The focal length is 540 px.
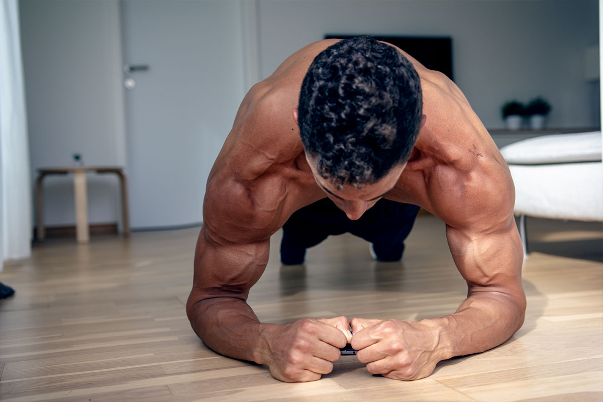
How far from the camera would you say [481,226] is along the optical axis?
0.94m

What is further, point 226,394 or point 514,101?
point 514,101

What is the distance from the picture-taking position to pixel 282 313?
128 centimetres

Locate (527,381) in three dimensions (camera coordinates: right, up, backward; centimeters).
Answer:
(32, -25, -76)

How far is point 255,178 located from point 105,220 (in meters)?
3.50

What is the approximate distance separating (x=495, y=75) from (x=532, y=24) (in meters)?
0.66

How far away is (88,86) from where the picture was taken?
4.05 metres

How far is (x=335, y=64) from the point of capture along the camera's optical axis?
0.63 meters

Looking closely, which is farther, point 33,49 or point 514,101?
point 514,101

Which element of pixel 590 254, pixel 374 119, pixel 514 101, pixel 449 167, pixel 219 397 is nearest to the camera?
pixel 374 119

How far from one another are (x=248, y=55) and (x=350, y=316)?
3540 mm

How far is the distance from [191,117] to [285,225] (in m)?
2.79

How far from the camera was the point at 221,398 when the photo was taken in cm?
74

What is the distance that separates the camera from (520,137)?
5102mm

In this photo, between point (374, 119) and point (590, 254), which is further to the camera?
point (590, 254)

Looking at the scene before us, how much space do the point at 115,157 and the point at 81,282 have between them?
2.44 meters

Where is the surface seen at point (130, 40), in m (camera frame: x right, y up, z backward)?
(-1.31, 1.23, -4.17)

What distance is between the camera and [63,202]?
13.2 feet

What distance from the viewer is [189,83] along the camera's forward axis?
4.32 metres

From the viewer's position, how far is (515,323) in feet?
3.10

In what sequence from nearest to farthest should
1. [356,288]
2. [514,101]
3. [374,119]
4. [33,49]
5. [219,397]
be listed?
[374,119]
[219,397]
[356,288]
[33,49]
[514,101]

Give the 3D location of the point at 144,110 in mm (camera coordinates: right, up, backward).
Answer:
(-1220, 707, -4230)

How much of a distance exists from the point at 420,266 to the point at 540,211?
1.46ft
